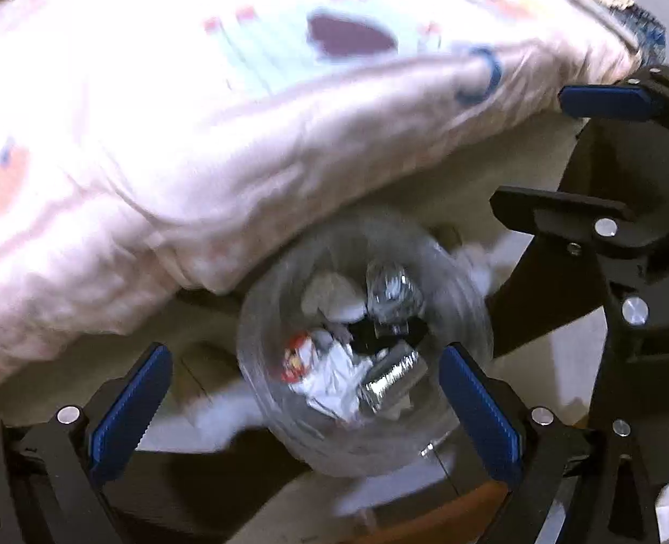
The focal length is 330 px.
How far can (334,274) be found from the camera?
0.404m

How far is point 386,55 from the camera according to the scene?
13.4 centimetres

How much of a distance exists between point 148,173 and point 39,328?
0.098 metres

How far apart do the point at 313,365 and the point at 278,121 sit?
33.6 cm

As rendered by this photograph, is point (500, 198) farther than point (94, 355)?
No

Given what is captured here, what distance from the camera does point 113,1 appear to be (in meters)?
0.159

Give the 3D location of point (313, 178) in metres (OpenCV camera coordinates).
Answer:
(-0.009, -0.041, 0.140)

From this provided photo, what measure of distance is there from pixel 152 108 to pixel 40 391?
599 millimetres

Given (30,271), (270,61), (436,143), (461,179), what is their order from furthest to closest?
(461,179) > (436,143) > (270,61) > (30,271)

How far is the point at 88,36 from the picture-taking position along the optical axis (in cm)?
14.3

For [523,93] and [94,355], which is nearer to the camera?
[523,93]

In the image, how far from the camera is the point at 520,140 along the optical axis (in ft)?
1.939

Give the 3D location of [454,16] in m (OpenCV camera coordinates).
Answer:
(0.082, -0.158, 0.154)

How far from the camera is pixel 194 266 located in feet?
0.442

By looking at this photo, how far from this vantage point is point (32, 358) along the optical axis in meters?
0.125

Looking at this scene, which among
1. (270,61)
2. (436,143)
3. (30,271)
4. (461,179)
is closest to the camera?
(30,271)

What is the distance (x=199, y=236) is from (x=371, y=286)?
0.943 feet

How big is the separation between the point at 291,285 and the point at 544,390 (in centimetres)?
46.0

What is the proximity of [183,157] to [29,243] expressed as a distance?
0.081 metres

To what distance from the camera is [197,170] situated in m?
0.113

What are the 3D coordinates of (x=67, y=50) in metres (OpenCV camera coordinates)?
(-0.191, -0.160, 0.139)

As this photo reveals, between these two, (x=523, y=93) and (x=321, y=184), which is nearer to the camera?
(x=321, y=184)

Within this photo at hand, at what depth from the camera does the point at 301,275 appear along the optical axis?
1.205 ft
